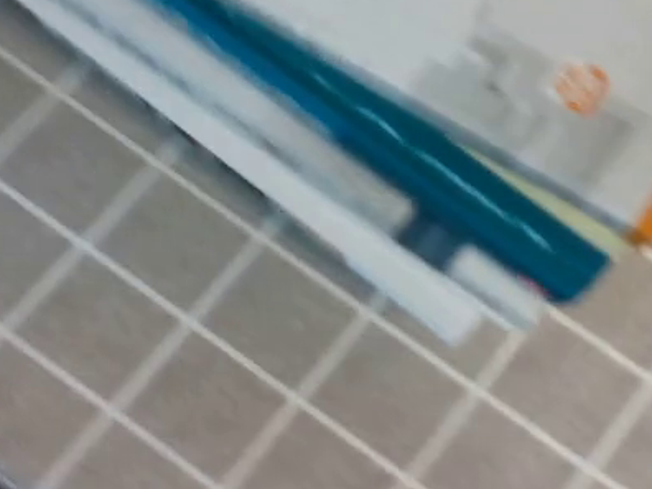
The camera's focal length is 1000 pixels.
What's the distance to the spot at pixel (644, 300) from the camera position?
roughly 0.361m
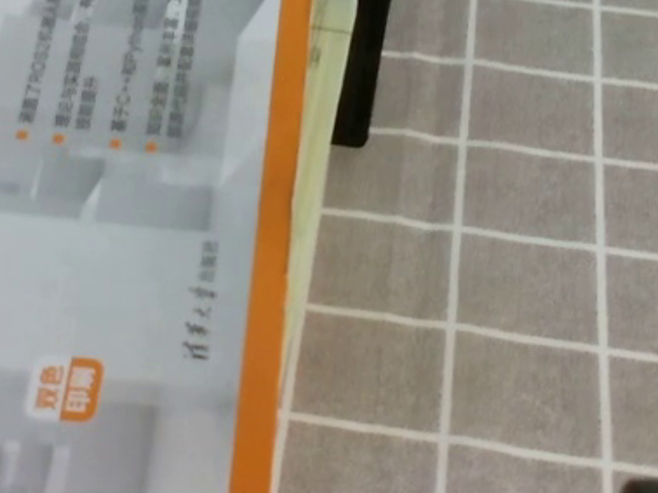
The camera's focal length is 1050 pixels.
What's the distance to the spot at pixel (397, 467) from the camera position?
roughly 0.314m
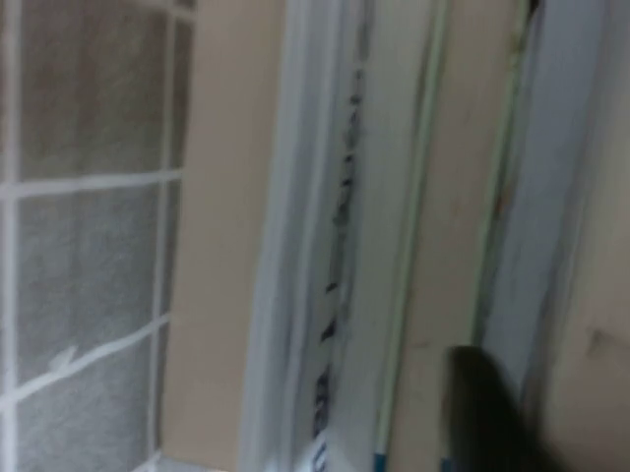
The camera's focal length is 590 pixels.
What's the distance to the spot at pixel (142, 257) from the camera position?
roughly 0.148m
